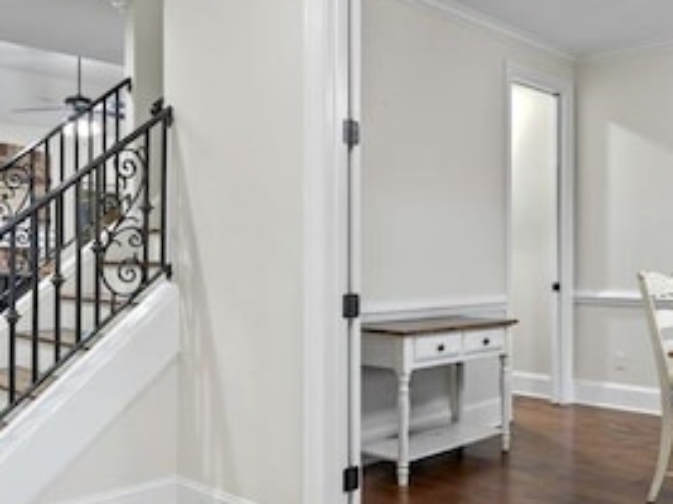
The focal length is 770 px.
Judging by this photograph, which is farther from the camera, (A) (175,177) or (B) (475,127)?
(B) (475,127)

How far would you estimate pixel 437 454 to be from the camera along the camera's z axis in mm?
4429

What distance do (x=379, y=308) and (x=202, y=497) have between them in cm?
169

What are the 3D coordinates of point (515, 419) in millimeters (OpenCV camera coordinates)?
(1222, 1162, 5395)

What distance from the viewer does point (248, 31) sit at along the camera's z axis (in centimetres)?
295

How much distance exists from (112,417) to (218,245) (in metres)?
0.79

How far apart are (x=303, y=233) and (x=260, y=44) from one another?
0.75 metres

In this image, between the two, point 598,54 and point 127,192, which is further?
point 598,54

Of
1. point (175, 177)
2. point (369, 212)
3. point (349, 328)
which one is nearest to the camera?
point (349, 328)

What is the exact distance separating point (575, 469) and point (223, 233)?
7.83ft

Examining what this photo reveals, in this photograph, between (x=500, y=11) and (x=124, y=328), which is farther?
(x=500, y=11)

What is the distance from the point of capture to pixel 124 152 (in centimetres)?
327

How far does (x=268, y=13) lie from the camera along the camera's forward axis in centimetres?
287

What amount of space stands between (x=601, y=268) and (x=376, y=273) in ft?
7.62

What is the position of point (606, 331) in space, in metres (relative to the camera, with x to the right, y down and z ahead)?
(1.99, 0.60, 5.85)

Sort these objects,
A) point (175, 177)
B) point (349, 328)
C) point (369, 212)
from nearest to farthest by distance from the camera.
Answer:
1. point (349, 328)
2. point (175, 177)
3. point (369, 212)

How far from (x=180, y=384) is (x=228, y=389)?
0.30 meters

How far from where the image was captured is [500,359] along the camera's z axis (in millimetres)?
4606

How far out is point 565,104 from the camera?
5.98 metres

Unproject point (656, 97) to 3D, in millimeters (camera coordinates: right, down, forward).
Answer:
(2276, -1104, 5685)

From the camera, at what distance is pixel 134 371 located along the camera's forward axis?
3040mm

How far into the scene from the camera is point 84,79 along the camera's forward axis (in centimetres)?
800

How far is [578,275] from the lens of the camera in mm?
6025
